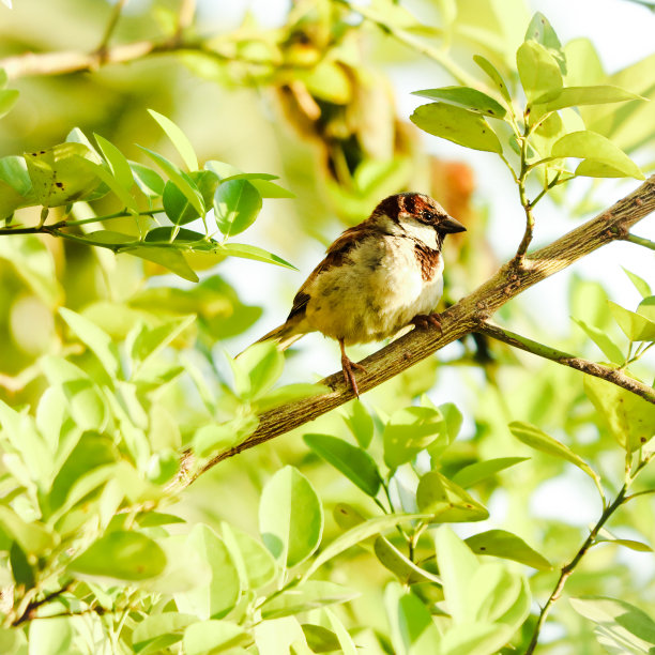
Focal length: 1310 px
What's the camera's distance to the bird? About 26.5 inches
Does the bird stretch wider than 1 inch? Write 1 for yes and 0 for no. 1
